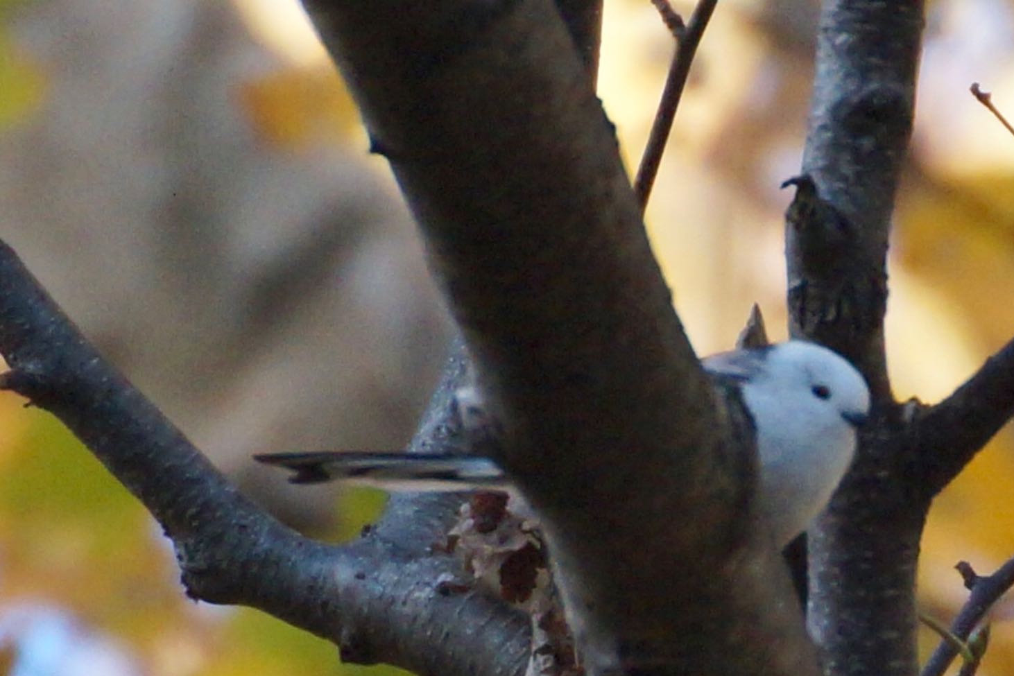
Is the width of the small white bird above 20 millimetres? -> yes
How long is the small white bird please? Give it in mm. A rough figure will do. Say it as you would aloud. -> one hundred thirty-four millimetres
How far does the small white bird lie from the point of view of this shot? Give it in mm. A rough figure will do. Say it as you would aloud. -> five hundred thirty-eight millimetres
